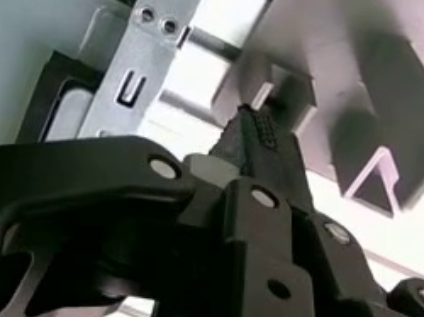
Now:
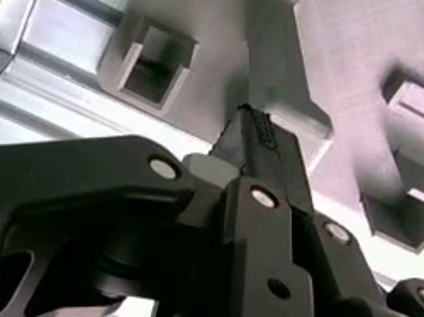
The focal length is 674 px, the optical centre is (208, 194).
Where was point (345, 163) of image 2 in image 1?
out of view
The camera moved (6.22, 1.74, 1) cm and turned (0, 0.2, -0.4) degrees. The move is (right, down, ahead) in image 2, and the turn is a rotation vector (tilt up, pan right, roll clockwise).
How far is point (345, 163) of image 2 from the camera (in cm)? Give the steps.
In image 1: out of view, so can't triangulate
Depth ≈ 39.2 cm
